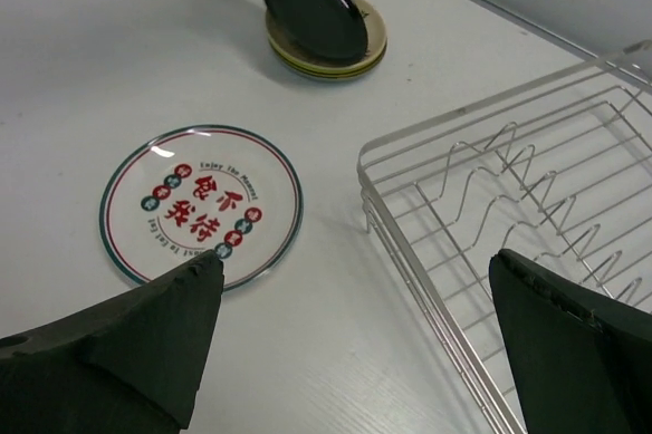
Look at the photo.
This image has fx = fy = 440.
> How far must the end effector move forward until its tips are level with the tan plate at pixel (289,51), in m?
Around 0.372 m.
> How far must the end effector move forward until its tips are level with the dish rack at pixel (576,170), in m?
Around 0.273 m.
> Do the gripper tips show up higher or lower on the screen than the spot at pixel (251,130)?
Lower.
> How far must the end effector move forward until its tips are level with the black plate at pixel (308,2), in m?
Around 0.416 m.
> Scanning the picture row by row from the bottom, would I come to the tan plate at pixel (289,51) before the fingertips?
No.
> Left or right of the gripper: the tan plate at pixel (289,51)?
Left.
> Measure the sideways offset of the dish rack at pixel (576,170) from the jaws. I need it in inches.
Right 10.1 in.
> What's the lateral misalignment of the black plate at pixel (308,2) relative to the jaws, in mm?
Left 54 mm.
